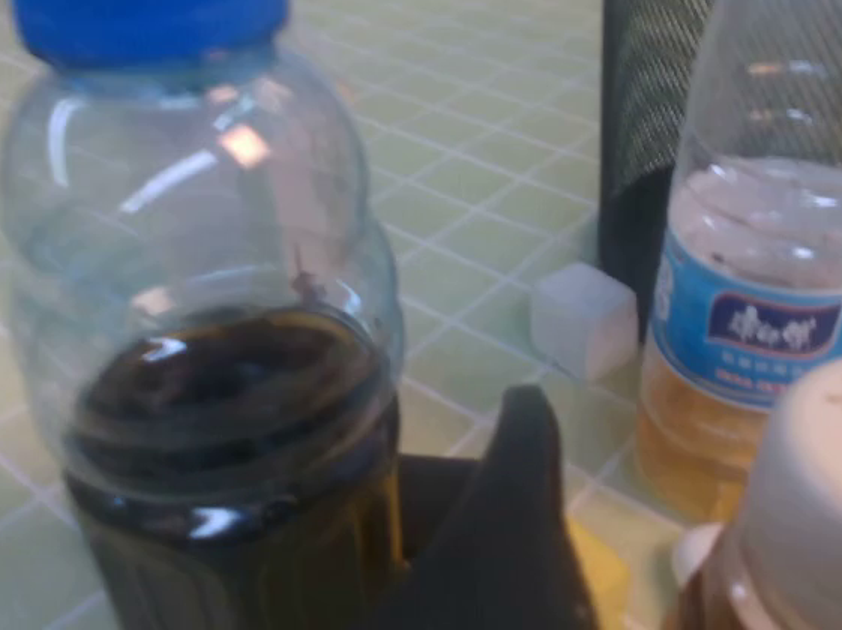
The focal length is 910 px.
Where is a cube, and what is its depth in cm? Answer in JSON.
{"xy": [583, 311], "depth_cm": 40.5}
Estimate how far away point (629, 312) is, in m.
0.406
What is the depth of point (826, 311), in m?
0.248
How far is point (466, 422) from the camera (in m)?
0.403
